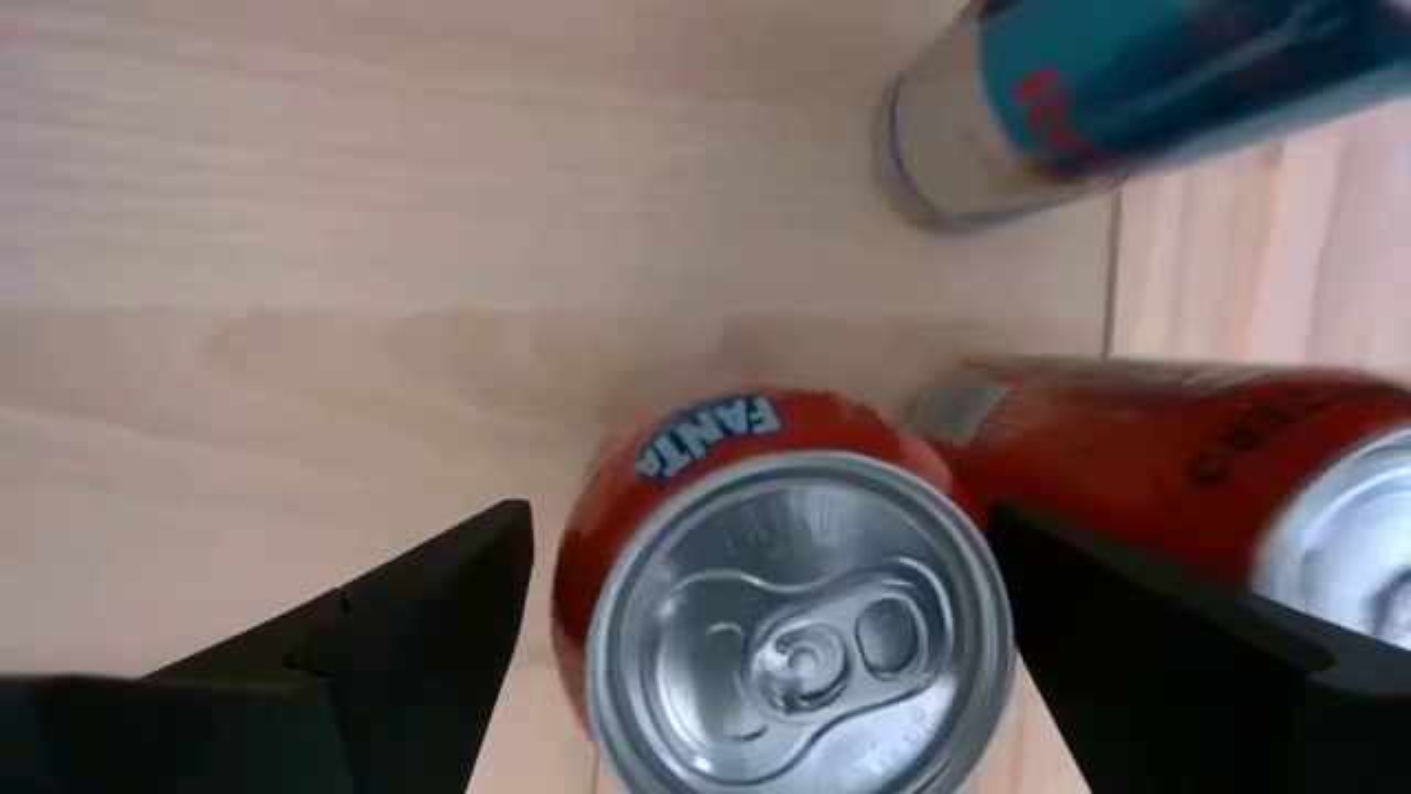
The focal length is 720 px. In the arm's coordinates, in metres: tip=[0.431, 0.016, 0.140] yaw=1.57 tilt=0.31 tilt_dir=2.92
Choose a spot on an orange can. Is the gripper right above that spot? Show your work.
Orange can: pixel (781, 607)
Going straight down, the gripper lands at: (770, 521)
Offset right in the picture: about -0.002 m
Offset up in the picture: about -0.006 m
Picture right, in the arm's axes = (cos(yaw), sin(yaw)) = (cos(1.57), sin(1.57)) = (0.001, 1.000)
Picture up, in the arm's axes = (-sin(yaw), cos(yaw)) = (-1.000, 0.001)
Move = offset right * picture right + offset up * picture up = -0.002 * (0.001, 1.000) + (-0.006) * (-1.000, 0.001) = (0.006, -0.002) m
Target = tip + move = (0.431, 0.016) + (0.006, -0.002) = (0.437, 0.014) m
Distance to move = sqrt(0.006^2 + (-0.002)^2) = 0.006 m
Lined up (within 0.02 m)? 0.006 < 0.02, so yes
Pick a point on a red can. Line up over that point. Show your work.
Red can: pixel (1231, 464)
Going straight down, the gripper lands at: (770, 521)
Offset right in the picture: about 0.065 m
Offset up in the picture: about 0.010 m
Picture right, in the arm's axes = (cos(yaw), sin(yaw)) = (cos(1.57), sin(1.57)) = (0.001, 1.000)
Picture up, in the arm's axes = (-sin(yaw), cos(yaw)) = (-1.000, 0.001)
Move = offset right * picture right + offset up * picture up = 0.065 * (0.001, 1.000) + 0.010 * (-1.000, 0.001) = (-0.010, 0.065) m
Target = tip + move = (0.431, 0.016) + (-0.010, 0.065) = (0.421, 0.081) m
Distance to move = sqrt((-0.010)^2 + 0.065^2) = 0.066 m
Already lined up (within 0.02 m)? 0.066 >= 0.02, so no
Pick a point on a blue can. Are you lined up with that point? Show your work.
Blue can: pixel (1065, 95)
Going straight down, the gripper lands at: (770, 521)
Offset right in the picture: about 0.055 m
Offset up in the picture: about 0.071 m
Picture right, in the arm's axes = (cos(yaw), sin(yaw)) = (cos(1.57), sin(1.57)) = (0.001, 1.000)
Picture up, in the arm's axes = (-sin(yaw), cos(yaw)) = (-1.000, 0.001)
Move = offset right * picture right + offset up * picture up = 0.055 * (0.001, 1.000) + 0.071 * (-1.000, 0.001) = (-0.071, 0.055) m
Target = tip + move = (0.431, 0.016) + (-0.071, 0.055) = (0.360, 0.071) m
Distance to move = sqrt((-0.071)^2 + 0.055^2) = 0.090 m
Lined up (within 0.02 m)? 0.090 >= 0.02, so no
